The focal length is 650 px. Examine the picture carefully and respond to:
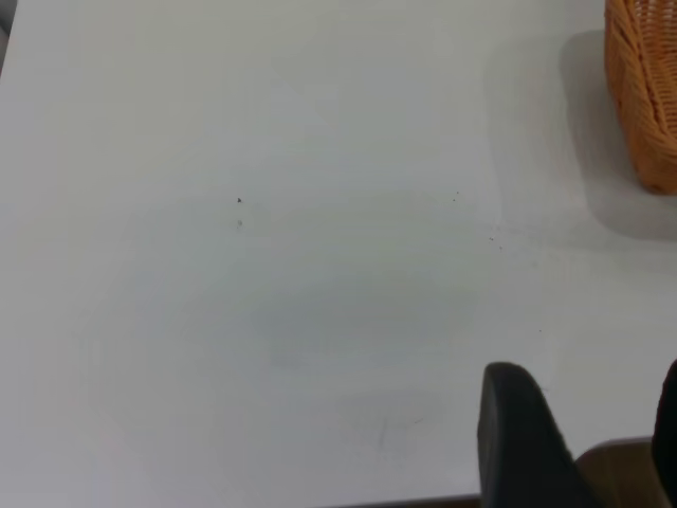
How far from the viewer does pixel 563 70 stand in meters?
0.546

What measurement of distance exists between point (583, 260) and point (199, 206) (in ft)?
0.950

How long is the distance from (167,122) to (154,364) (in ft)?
0.683

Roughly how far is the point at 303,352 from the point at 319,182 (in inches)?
5.51

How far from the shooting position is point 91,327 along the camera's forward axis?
0.461m

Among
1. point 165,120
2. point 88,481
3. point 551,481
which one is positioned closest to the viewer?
point 551,481

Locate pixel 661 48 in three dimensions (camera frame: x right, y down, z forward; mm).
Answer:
(260, -176, 539)

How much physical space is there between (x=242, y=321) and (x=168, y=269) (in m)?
0.071

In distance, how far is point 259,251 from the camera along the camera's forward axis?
483 millimetres

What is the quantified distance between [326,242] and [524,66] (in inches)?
9.14

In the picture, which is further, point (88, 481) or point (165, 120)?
point (165, 120)

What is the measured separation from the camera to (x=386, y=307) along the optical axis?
0.460m

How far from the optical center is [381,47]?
56.7 cm

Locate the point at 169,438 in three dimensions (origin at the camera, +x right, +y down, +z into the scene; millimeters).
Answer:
(-115, 116, 425)

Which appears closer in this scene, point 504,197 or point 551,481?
point 551,481

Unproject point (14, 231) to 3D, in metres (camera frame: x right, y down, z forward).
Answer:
(-0.252, -0.023, 0.498)

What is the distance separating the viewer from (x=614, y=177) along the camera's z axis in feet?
1.638

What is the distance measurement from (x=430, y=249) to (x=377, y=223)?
4.5cm

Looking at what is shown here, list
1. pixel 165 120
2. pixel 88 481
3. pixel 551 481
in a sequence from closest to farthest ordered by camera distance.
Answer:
pixel 551 481
pixel 88 481
pixel 165 120

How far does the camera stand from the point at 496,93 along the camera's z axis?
0.538 m

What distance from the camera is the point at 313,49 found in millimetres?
568

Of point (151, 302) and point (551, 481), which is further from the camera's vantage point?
point (151, 302)

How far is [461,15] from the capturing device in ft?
1.898
